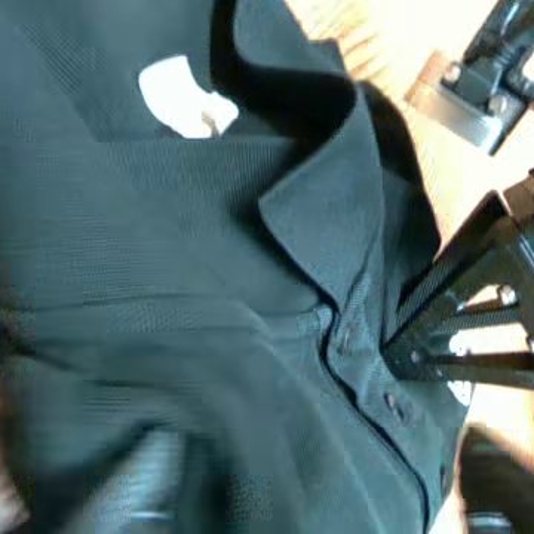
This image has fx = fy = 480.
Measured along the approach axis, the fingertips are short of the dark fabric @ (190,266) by 4 centimeters.
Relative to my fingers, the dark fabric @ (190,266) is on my left.
